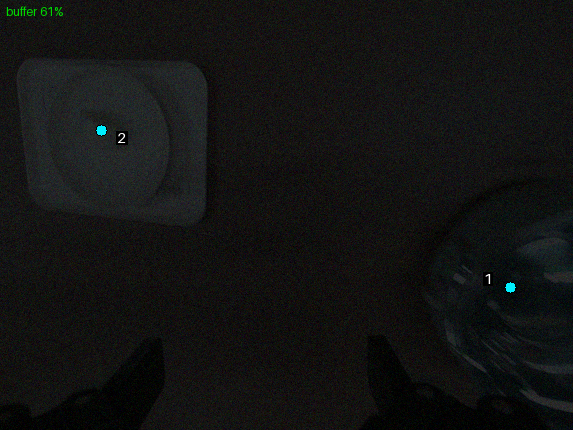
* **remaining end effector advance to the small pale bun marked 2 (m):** 0.313
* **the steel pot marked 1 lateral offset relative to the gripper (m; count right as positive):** +0.256
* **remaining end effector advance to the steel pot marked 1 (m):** 0.207
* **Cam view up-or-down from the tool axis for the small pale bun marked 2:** up
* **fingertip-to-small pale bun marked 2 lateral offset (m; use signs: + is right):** -0.235
